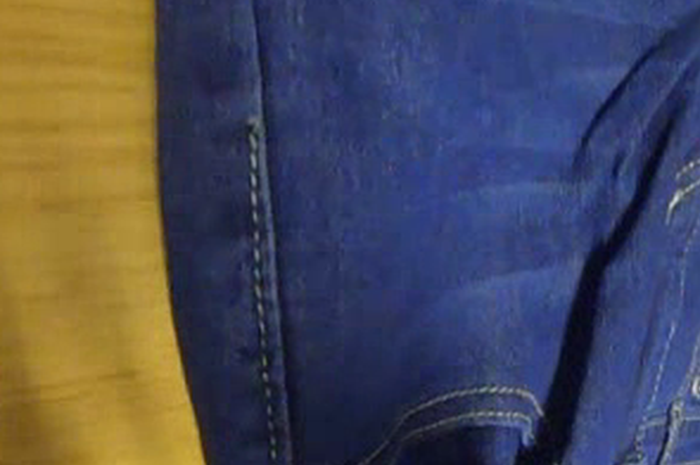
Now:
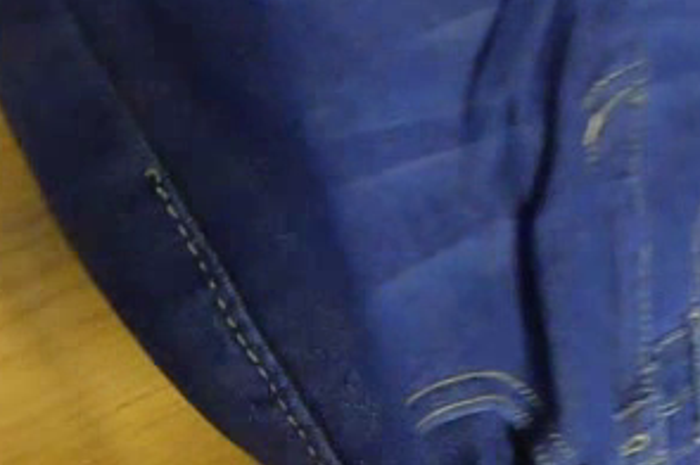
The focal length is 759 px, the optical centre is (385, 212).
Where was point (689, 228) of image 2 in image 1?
[697, 329]
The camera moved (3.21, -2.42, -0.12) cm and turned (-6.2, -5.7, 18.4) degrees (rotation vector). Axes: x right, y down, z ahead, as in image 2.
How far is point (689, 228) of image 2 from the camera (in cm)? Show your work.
Match in image 1: (697, 329)
Lens distortion: too large to triangulate
Depth: about 23.0 cm
